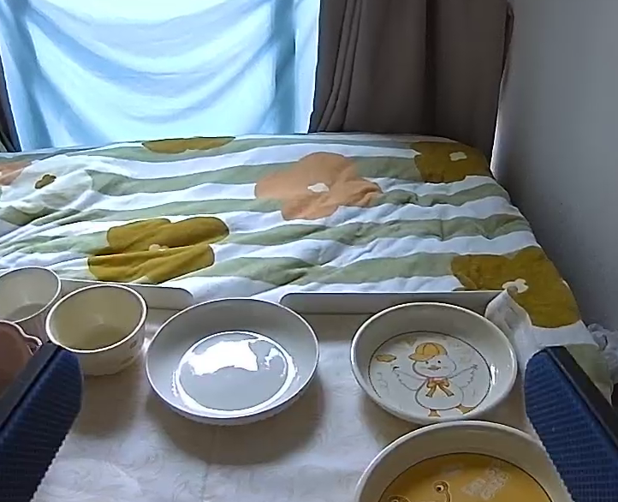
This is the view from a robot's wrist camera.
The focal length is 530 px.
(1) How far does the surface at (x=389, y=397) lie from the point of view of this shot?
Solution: 51.2 centimeters
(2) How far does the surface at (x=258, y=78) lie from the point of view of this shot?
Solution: 163.4 centimeters
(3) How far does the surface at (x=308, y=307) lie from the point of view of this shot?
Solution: 60.6 centimeters
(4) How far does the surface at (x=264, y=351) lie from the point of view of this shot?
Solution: 56.5 centimeters
